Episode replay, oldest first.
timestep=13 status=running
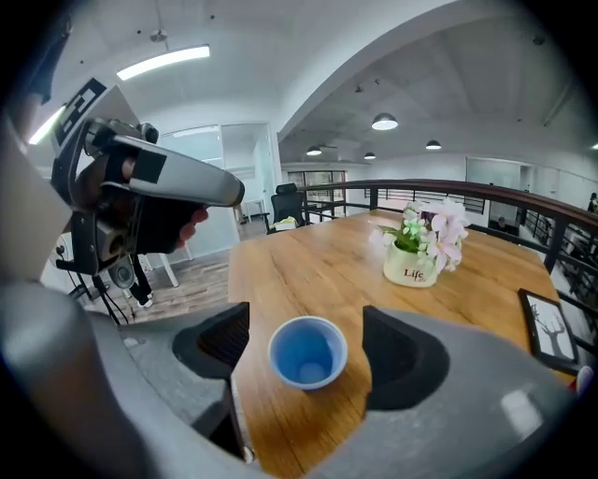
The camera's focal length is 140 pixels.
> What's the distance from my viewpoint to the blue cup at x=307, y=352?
About 0.15 m.
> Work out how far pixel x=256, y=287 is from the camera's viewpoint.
Depth: 0.32 m.
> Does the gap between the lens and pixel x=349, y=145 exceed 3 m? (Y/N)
Y
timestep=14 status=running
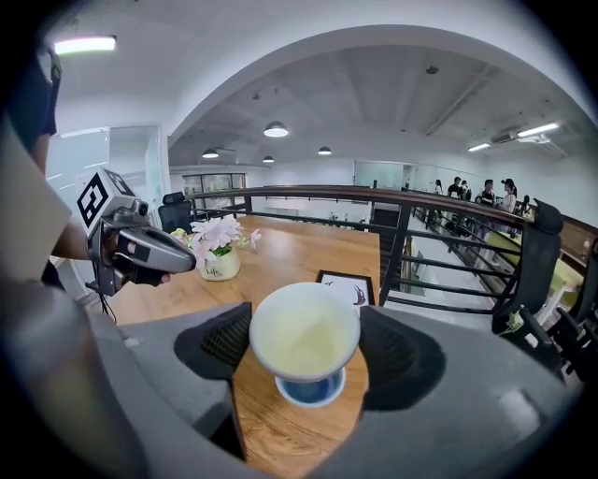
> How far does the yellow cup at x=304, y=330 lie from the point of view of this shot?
About 0.08 m.
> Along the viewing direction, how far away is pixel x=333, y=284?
It's 0.36 m away.
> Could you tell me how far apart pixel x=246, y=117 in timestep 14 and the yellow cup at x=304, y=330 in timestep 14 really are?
Straight line: 4.95 m.
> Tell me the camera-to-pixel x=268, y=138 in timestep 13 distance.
2.40 m, roughly.
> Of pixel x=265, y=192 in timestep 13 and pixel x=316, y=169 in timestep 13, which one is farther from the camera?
pixel x=316, y=169 in timestep 13
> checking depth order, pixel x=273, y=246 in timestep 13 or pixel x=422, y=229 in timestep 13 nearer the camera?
The nearer one is pixel x=422, y=229 in timestep 13.
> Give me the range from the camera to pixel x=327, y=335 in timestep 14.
0.08 m.
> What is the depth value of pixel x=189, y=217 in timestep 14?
Estimated at 1.73 m.
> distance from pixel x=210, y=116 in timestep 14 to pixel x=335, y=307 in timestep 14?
They're about 4.86 m apart.
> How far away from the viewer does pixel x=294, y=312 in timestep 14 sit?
0.09 m.
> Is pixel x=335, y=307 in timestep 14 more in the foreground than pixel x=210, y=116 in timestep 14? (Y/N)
Y
